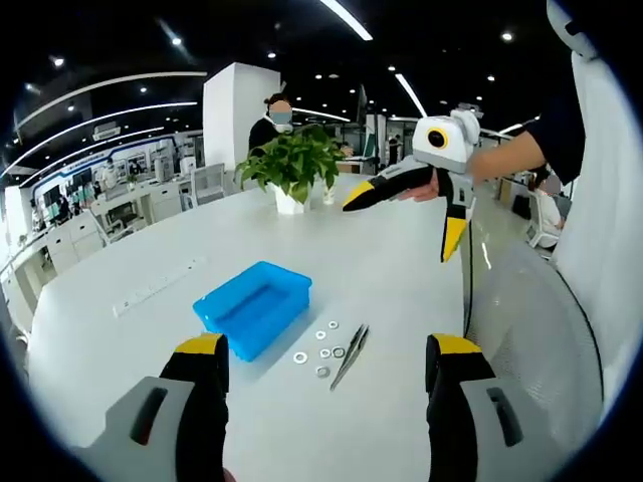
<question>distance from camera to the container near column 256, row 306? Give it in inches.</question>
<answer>13.6 inches</answer>
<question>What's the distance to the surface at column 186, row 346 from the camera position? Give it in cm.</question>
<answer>7.7 centimetres</answer>
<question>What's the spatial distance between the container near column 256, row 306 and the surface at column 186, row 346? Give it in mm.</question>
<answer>281 millimetres</answer>
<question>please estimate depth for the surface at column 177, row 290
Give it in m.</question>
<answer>0.368 metres</answer>
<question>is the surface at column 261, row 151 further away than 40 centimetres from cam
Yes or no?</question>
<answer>Yes</answer>
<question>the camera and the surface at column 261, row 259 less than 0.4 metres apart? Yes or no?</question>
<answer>No</answer>
